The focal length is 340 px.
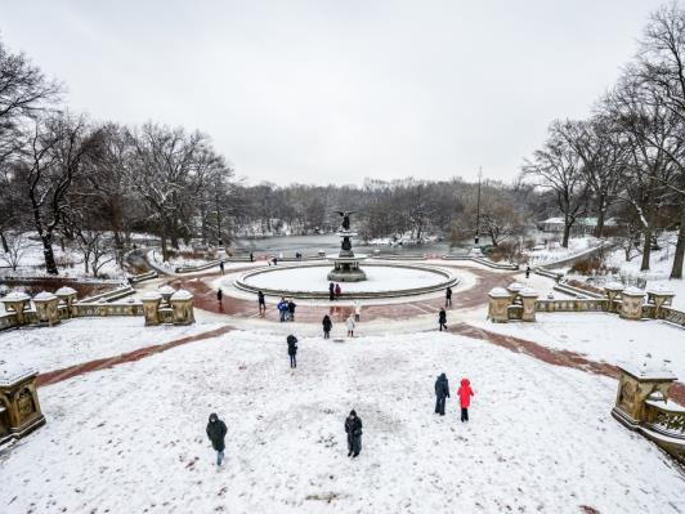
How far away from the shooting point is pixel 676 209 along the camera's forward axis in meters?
31.3

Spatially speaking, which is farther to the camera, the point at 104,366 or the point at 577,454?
the point at 104,366

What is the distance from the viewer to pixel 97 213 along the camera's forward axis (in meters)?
28.3

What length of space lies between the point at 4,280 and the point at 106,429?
68.8 feet

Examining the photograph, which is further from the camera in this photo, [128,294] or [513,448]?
[128,294]

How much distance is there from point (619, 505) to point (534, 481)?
4.19 feet

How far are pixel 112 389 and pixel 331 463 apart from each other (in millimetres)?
7211

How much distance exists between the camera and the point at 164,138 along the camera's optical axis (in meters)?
41.8

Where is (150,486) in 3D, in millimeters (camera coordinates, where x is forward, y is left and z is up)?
(6357, 3611, -4306)

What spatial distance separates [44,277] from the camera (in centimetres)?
2299

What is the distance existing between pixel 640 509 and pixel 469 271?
25.3 m

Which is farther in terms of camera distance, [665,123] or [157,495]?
[665,123]

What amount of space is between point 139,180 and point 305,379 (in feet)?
124

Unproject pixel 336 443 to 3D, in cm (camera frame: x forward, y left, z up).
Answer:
(744, 12, -411)

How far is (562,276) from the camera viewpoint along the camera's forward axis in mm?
24915

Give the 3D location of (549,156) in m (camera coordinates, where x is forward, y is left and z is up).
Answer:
(39.34, -24.14, 11.70)

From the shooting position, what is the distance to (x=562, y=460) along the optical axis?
683 centimetres

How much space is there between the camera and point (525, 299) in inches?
606

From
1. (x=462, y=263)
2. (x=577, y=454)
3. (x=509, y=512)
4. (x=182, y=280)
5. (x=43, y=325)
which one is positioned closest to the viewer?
(x=509, y=512)

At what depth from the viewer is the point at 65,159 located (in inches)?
1052

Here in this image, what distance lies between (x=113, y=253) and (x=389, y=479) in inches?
1338

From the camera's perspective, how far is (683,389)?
30.9 ft

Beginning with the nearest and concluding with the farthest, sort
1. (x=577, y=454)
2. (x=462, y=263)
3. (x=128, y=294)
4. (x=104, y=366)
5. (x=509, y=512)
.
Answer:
(x=509, y=512) < (x=577, y=454) < (x=104, y=366) < (x=128, y=294) < (x=462, y=263)
